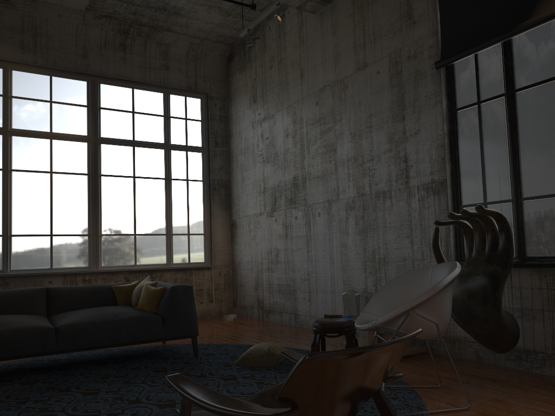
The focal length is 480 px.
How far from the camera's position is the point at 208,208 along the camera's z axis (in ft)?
30.6

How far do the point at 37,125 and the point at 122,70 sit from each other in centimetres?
178

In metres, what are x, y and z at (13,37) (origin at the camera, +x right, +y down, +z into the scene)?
(-4.22, -2.99, 7.70)

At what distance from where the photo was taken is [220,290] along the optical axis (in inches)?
365

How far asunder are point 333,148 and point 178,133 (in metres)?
3.63

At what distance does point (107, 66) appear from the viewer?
27.7ft

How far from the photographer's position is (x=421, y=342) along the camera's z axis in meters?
5.39

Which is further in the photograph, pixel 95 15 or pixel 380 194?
pixel 95 15

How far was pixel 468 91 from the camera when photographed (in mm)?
5023

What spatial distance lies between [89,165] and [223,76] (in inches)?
127

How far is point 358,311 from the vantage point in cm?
547

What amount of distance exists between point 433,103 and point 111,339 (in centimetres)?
424

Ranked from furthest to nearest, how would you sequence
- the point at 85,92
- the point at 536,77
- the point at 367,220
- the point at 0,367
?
the point at 85,92, the point at 367,220, the point at 0,367, the point at 536,77

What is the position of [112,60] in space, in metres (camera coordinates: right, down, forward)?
(-2.92, -2.88, 8.50)

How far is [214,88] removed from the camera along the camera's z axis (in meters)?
9.53

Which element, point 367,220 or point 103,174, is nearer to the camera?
point 367,220

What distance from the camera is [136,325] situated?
5.05 metres

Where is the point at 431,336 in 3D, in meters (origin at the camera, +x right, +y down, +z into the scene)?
(1.10, 0.81, 3.45)

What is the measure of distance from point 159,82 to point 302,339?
551 cm

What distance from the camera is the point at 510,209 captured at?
15.1 feet

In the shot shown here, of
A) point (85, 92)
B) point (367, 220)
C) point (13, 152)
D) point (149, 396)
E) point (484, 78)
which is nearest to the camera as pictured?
point (149, 396)

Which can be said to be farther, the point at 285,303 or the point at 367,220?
the point at 285,303

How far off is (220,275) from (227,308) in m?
0.65
